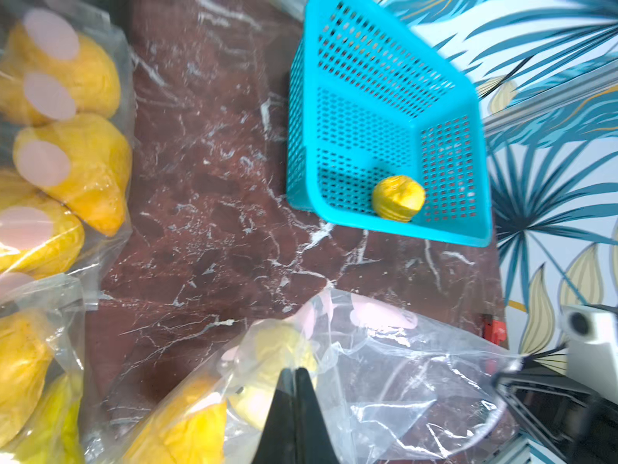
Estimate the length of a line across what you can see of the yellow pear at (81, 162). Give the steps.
True size: about 6.5 cm
Edge pixels: (55, 198), (110, 123)
Apparent size = sqrt((110 - 55)^2 + (198 - 123)^2) = 93 px
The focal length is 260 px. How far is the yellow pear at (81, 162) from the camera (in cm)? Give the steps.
Depth = focal length * true size / apparent size = 260 * 6.5 / 93 = 18.2 cm
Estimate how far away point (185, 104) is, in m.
0.287
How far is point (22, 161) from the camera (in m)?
0.161
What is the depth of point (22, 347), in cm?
15.0
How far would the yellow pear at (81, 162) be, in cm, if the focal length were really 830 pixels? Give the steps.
Depth = focal length * true size / apparent size = 830 * 6.5 / 93 = 58.0 cm
